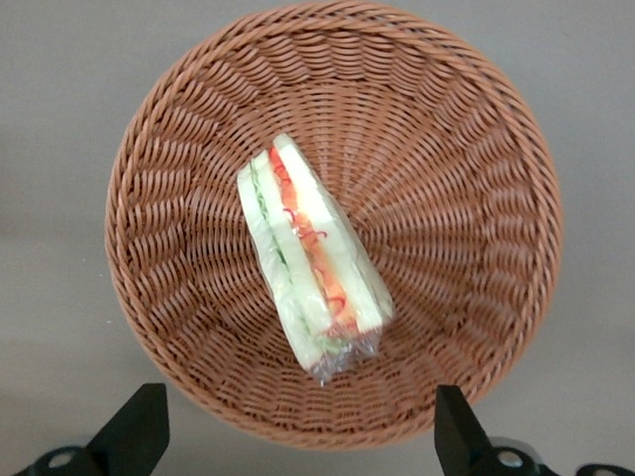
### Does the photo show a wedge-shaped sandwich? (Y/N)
Y

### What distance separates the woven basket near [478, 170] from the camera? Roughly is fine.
I'd estimate 0.31 metres.

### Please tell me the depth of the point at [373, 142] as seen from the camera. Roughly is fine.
0.32 metres.

